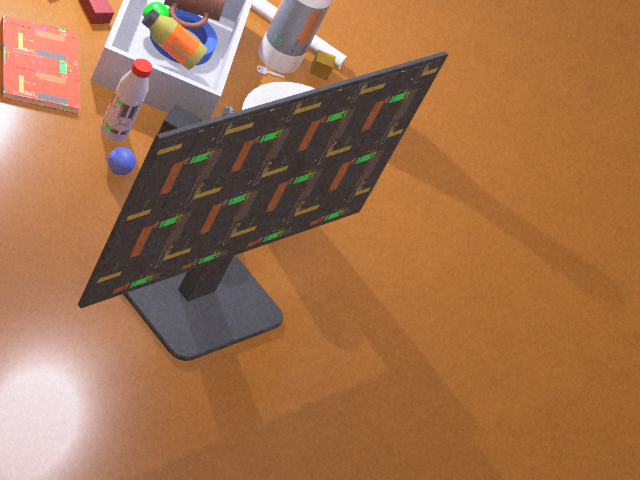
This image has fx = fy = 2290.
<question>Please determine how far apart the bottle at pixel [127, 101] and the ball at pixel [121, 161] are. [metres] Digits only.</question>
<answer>0.1</answer>
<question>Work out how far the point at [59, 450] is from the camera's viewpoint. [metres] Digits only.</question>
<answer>3.1</answer>
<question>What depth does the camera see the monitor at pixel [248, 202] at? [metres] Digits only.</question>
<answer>3.3</answer>
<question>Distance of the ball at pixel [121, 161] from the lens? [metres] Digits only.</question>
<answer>3.5</answer>
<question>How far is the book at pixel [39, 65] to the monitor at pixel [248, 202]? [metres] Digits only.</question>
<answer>0.6</answer>
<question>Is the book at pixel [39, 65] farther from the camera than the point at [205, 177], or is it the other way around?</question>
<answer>book at pixel [39, 65]</answer>
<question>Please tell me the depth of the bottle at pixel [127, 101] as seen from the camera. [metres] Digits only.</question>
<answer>3.5</answer>
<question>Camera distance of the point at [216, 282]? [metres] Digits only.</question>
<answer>3.4</answer>
